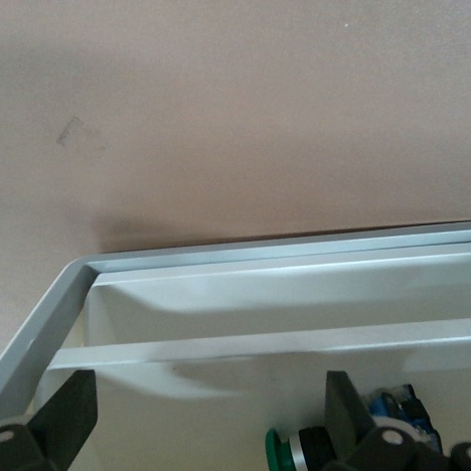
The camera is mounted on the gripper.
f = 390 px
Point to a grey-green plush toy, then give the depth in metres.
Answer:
This photo doesn't show any grey-green plush toy.
